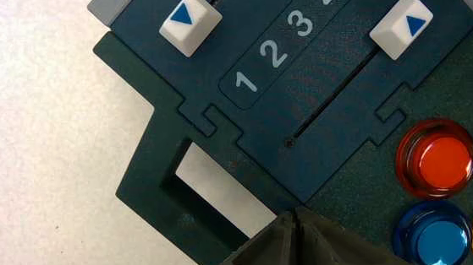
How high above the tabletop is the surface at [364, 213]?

8.9 cm

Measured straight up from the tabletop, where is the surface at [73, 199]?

0.0 cm

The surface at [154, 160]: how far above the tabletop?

9.0 cm

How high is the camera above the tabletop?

23.6 cm

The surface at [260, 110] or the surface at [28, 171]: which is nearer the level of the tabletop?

The surface at [28, 171]

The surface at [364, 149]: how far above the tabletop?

8.9 cm

